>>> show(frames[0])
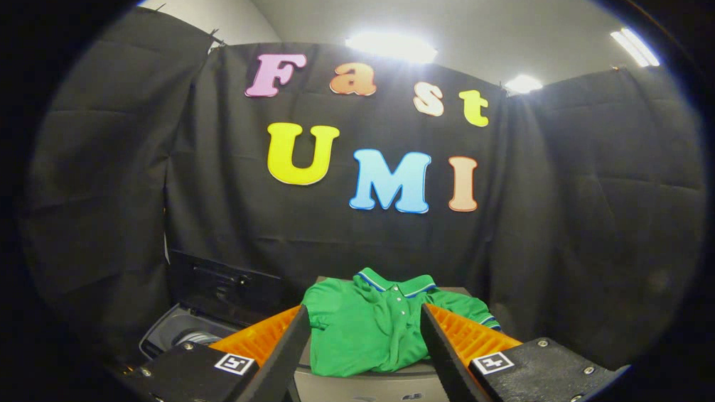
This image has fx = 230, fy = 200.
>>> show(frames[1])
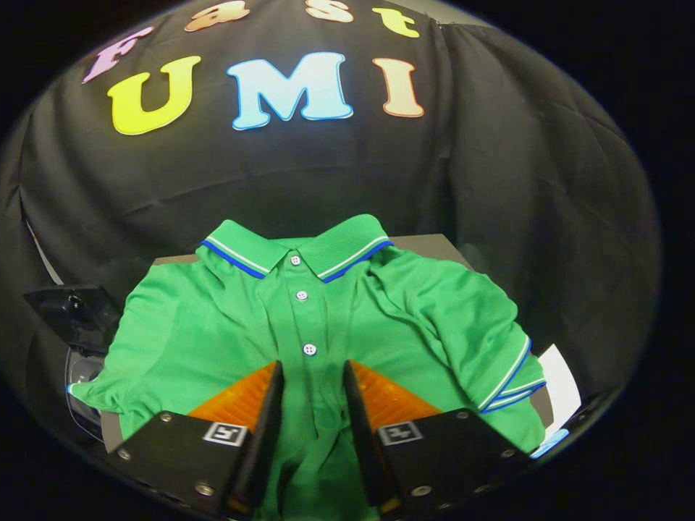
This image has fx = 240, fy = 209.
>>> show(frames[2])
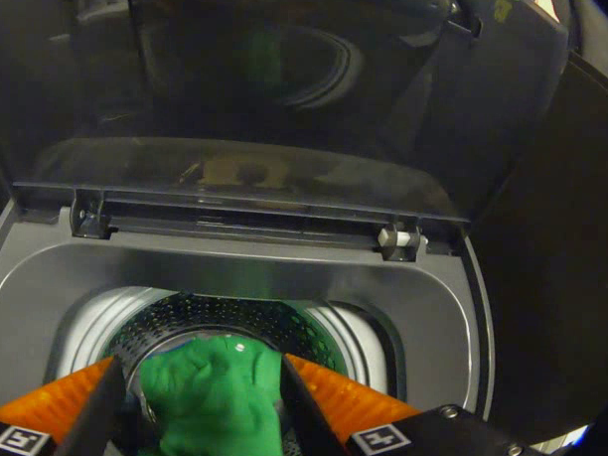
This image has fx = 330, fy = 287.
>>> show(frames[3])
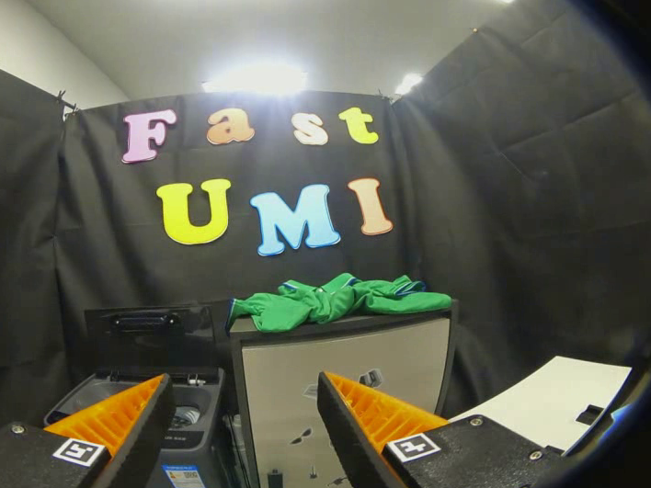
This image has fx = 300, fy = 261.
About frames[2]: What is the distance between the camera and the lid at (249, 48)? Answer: About 123 mm from the camera.
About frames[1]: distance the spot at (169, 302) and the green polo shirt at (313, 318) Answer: I get 138 mm.
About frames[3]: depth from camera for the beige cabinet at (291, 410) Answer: It's 461 mm away.
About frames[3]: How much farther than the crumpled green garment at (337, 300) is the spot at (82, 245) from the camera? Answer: Around 437 mm deeper.
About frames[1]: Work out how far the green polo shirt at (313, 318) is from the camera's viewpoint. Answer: Looks like 174 mm.
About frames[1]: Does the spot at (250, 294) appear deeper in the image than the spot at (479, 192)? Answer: Nope.
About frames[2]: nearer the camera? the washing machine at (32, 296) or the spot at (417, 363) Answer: The washing machine at (32, 296) is nearer.
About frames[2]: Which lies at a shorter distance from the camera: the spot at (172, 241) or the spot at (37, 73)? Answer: Should be the spot at (37, 73).
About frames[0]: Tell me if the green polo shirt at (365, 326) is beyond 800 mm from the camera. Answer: Nope.
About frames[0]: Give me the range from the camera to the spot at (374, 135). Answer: The camera is 1039 mm from the spot at (374, 135).
